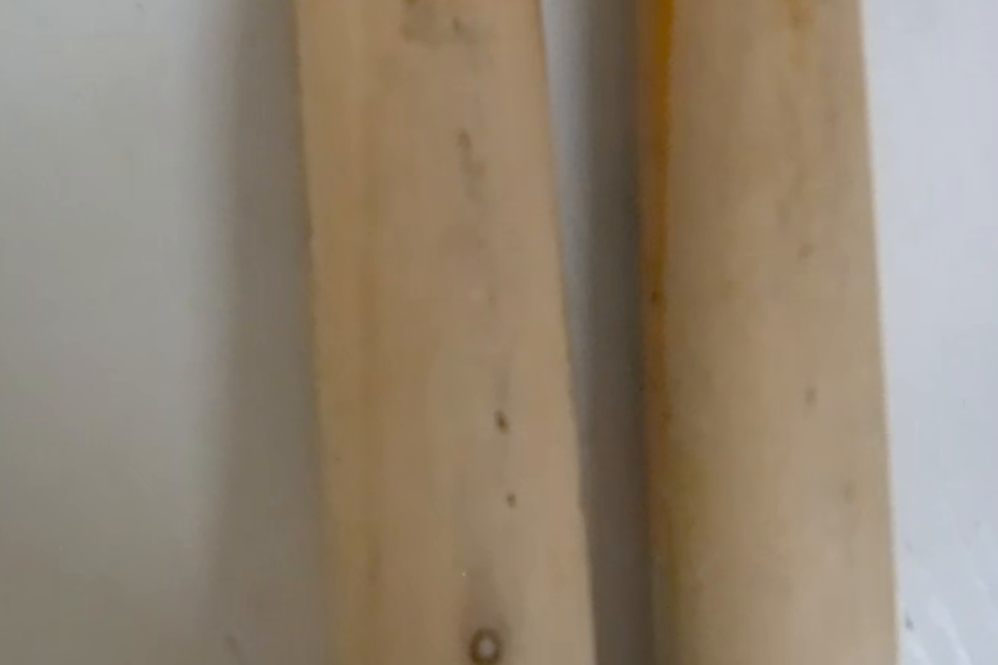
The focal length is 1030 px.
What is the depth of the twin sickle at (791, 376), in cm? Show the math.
Physical size ≈ 2.3 cm
Endpoints: (644, 384), (884, 371)
Apparent size = √((884 − 644)² + (384 − 371)²) = 240 px
Depth = focal length × physical size / apparent size = 1030 × 2.3 / 240 = 9.9 cm
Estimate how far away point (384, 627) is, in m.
0.08
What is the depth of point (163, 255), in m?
0.09
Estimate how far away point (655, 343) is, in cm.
9.6
